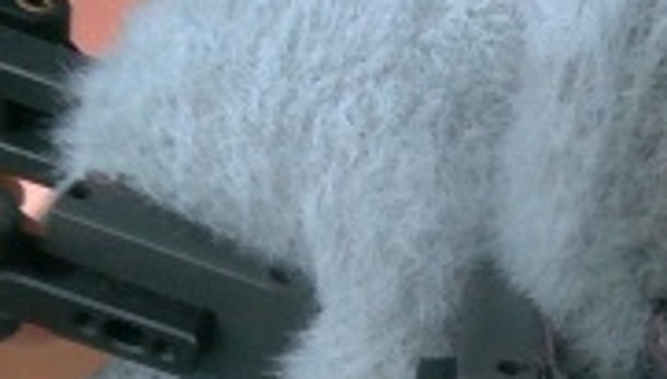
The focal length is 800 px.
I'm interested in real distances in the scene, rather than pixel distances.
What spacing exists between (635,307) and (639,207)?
0.039ft

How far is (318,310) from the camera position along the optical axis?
0.319 ft

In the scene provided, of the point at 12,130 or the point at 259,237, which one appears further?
the point at 12,130

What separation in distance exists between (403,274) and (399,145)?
1.5 centimetres

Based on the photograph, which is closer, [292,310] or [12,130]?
[292,310]

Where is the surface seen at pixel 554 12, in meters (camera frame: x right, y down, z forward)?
(0.023, -0.018, 0.083)

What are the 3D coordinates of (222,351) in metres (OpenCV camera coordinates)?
(-0.013, 0.020, 0.100)

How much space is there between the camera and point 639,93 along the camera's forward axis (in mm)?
78

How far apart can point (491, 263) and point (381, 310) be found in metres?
0.01

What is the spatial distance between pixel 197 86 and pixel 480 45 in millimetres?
34

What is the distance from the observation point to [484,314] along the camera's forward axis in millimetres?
85

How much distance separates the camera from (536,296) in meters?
0.09

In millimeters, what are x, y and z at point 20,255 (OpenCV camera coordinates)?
(-38, 9, 108)

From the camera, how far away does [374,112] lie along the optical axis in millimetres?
95

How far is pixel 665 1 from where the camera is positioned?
77mm

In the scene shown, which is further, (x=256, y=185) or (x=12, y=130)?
(x=12, y=130)

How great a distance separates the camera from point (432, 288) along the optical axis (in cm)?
9.3

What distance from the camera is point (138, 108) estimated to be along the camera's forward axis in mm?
105

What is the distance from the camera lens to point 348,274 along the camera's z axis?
0.10 m

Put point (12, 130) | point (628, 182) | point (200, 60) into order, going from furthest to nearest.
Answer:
point (12, 130), point (200, 60), point (628, 182)

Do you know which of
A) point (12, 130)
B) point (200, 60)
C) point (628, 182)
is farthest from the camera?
point (12, 130)

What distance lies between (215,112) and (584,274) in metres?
0.05
